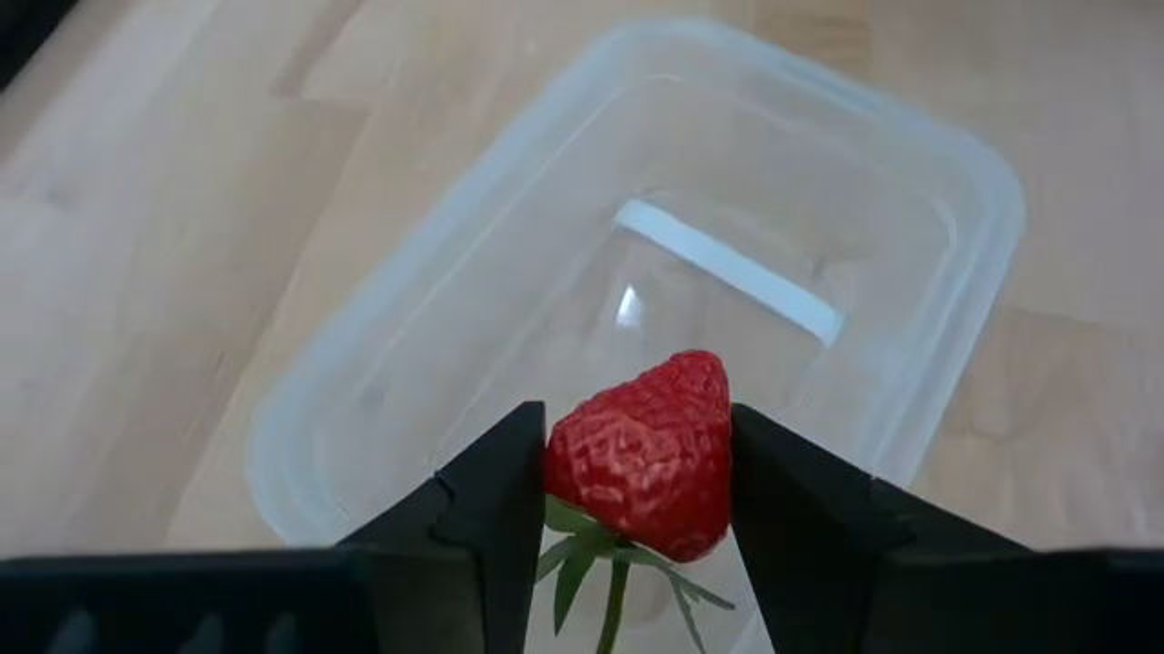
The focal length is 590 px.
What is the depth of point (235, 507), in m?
0.172
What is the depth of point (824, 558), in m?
0.068
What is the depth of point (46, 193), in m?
0.224
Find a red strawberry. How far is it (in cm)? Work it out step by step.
Location: (641, 445)
Edges: (546, 456), (730, 456)
Apparent span = 730 - 546 = 184 px
True span ~ 2.8 cm
Distance = focal length * true span / apparent span = 590 * 2.8 / 184 = 9.0 cm
